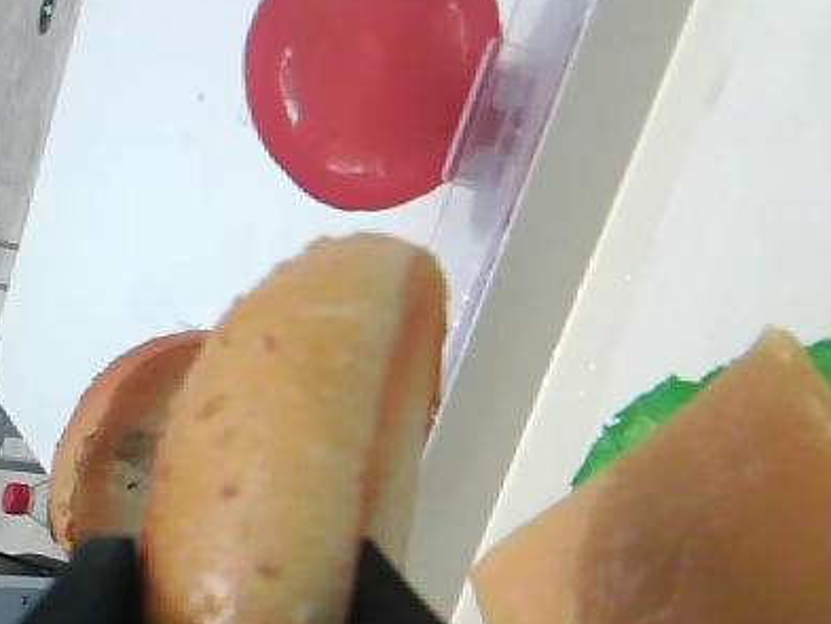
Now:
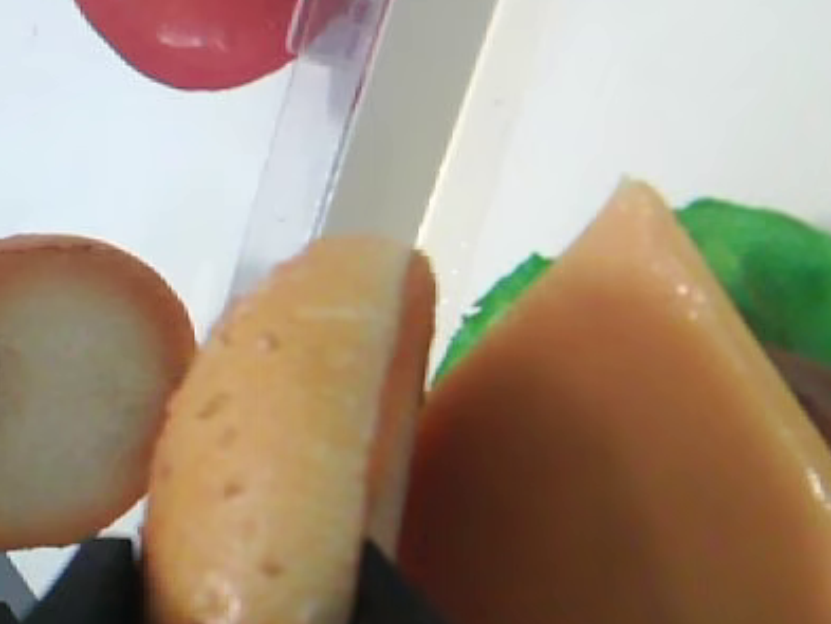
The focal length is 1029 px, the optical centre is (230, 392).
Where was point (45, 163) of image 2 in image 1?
[193, 256]
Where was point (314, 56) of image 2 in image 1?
[461, 180]
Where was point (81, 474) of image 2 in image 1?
hidden
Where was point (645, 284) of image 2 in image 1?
[781, 416]
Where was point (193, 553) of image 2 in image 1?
moved
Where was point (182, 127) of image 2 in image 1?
[328, 232]
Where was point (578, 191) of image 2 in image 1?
[710, 315]
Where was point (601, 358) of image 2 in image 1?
[741, 476]
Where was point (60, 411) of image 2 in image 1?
hidden
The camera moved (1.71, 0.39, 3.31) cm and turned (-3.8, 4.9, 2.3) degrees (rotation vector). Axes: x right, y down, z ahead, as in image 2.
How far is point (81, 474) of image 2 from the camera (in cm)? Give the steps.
Match in image 1: hidden, so can't triangulate
Depth by eye ≈ 30.5 cm
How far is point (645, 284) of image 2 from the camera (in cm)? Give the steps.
Match in image 1: (781, 416)
Lens distortion: small
With the camera's turn undone = (781, 416) rotated by (3.8, -4.9, -2.3) degrees = (672, 329)
Disparity in y = 329 − 284 = 45 px
Pixels from centre = 329 − 392 = -63 px
Depth = (focal length × move down − pixels from centre × move ahead) / disparity = (1029 × 0.39 − (-63) × 3.31) / 45 = (401.31 − (-208.53)) / 45 = 609.84 / 45 = 13.6 cm
